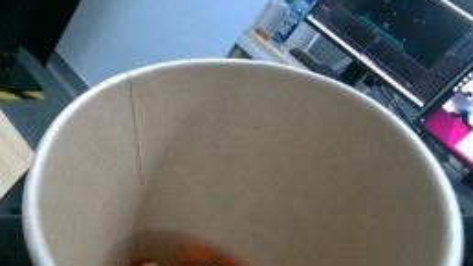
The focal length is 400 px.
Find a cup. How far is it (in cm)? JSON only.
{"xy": [307, 160], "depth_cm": 10.2}
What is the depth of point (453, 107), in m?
1.456
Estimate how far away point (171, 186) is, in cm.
12.2
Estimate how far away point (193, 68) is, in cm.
10.0
